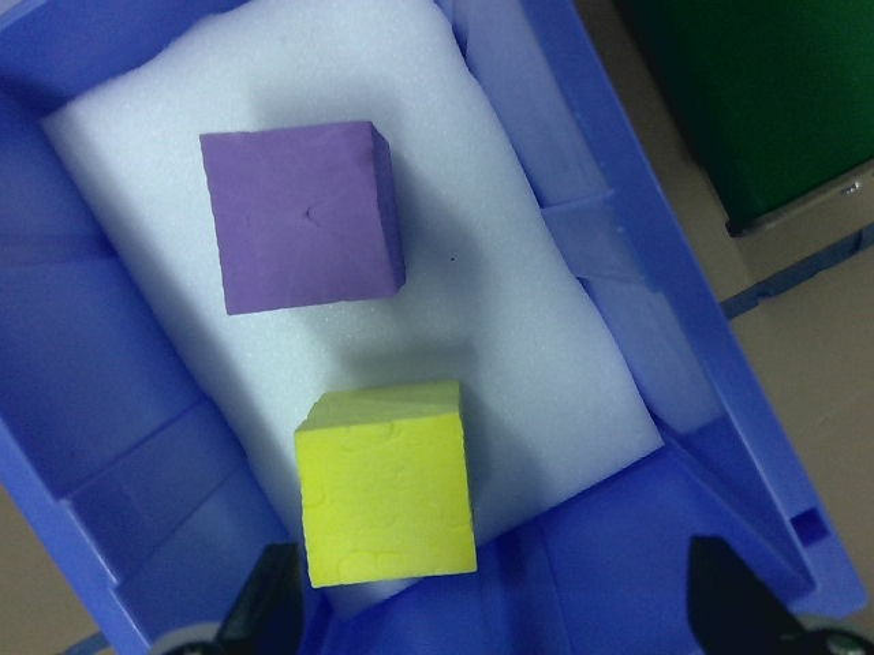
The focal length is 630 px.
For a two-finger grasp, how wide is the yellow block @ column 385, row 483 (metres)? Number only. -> 0.060
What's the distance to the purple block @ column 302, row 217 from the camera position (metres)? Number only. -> 0.209
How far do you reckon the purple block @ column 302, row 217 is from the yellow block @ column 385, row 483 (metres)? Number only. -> 0.096
